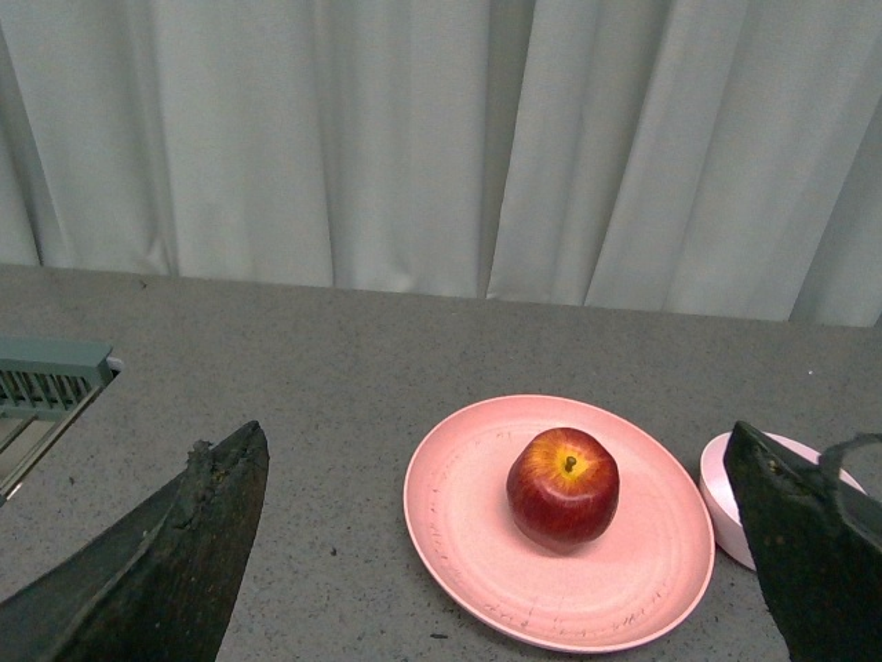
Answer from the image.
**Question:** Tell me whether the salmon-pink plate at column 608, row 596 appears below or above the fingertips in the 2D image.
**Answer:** Below

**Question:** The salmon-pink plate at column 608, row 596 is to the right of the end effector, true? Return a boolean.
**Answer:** True

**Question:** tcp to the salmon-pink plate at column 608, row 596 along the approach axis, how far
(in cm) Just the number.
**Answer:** 15.7

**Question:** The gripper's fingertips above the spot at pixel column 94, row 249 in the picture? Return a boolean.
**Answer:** False

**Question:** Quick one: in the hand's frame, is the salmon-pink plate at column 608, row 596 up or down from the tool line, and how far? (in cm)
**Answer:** down: 27.2

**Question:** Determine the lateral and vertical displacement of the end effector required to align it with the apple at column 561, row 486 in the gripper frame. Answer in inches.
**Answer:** right: 2.8, down: 8.0

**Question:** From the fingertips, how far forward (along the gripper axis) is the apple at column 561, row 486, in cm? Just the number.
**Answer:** 19.2

